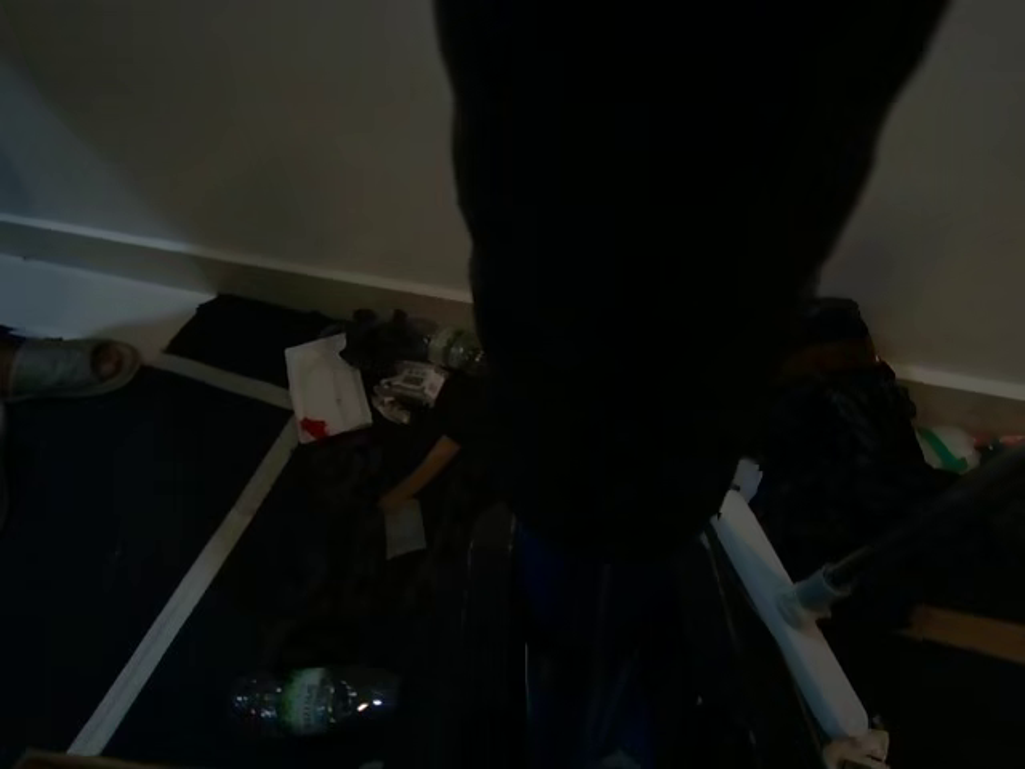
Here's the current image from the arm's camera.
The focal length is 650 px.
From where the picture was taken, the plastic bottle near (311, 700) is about 62.9 centimeters away.
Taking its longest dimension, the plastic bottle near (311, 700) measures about 16.6 centimeters.
